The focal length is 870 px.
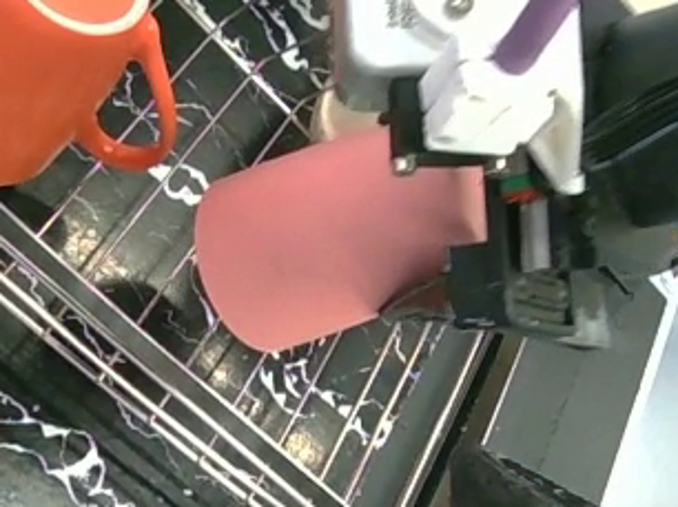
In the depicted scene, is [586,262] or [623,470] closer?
[586,262]

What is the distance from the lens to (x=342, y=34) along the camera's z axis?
17.7 cm

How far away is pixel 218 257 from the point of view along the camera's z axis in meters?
0.336

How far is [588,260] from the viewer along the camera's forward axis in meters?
0.224

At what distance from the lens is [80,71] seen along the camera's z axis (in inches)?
11.91

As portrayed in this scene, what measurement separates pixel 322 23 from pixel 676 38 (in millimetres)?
360

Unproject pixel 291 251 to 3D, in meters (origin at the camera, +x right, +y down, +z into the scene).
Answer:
(-0.018, 0.000, 0.324)

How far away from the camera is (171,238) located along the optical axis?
1.438ft

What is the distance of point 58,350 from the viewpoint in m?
0.377

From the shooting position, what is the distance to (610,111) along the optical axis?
0.233 meters

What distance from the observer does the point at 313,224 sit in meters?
0.319

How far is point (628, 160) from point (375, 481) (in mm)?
286

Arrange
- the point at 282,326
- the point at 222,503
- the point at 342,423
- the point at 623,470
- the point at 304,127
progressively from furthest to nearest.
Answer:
the point at 623,470 > the point at 304,127 > the point at 342,423 > the point at 222,503 > the point at 282,326

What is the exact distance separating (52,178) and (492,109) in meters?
0.298

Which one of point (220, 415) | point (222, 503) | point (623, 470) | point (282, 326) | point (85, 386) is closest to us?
point (220, 415)

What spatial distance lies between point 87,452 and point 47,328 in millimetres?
59

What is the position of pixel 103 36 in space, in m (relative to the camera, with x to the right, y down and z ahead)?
(-0.080, -0.073, 0.292)

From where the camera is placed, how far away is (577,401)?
59.4 centimetres

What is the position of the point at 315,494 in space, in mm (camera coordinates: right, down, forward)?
(-9, 90, 316)

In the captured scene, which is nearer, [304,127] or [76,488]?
[76,488]

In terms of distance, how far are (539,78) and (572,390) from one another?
470 mm

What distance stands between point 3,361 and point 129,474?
77 mm

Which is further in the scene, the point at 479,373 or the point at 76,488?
the point at 479,373
